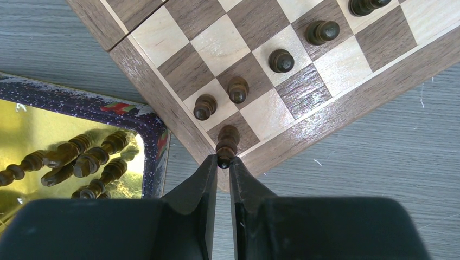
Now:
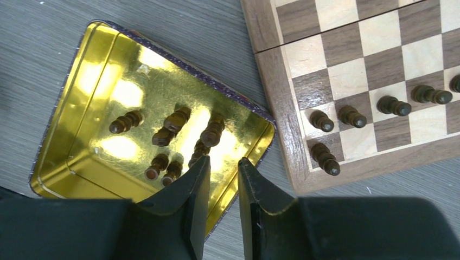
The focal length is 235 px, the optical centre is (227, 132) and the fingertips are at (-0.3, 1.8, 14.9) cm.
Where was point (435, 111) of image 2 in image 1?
[345, 49]
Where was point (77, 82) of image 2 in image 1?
out of view
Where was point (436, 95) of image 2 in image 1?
[319, 31]
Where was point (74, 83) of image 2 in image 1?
out of view
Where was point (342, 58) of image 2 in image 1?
[202, 23]
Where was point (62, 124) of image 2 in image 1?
out of view
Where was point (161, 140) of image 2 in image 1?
[49, 179]
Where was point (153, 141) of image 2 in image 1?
[42, 182]
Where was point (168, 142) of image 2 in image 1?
[62, 178]
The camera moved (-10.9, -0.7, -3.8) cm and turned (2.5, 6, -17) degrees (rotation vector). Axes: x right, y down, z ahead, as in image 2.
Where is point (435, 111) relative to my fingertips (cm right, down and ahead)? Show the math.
In image 1: (345, 49)
Lens distortion: small
Without the rotation = (345, 49) rotated by (-2.5, -6, 17) degrees = (331, 96)
Shift in x = 331 - 435 = -104 px
Pixels from centre = 331 - 227 = 104 px
Depth = (focal length * move right - pixels from centre * move ahead) / shift = (235 * (-10.9) - 104 * (-3.8)) / (-104) = (-2561.5 - (-395.2)) / (-104) = -2166.3 / (-104) = 20.8 cm
Right of the camera ~ 18.7 cm
Down from the camera ~ -1.9 cm
From the fingertips = (right, down, depth) - fingertips = (18.7, -1.9, 20.8) - (-0.3, 1.8, 14.9) = (19.0, -3.7, 5.9) cm
Would the fingertips close on that exact spot? no
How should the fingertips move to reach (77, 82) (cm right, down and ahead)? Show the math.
In image 1: out of view, so can't triangulate
Depth ~ 19.6 cm
Right of the camera ~ -12.6 cm
Down from the camera ~ -4.3 cm
From the fingertips = (right, down, depth) - fingertips = (-12.6, -4.3, 19.6) - (-0.3, 1.8, 14.9) = (-12.3, -6.1, 4.7) cm
Would the fingertips close on that exact spot? no
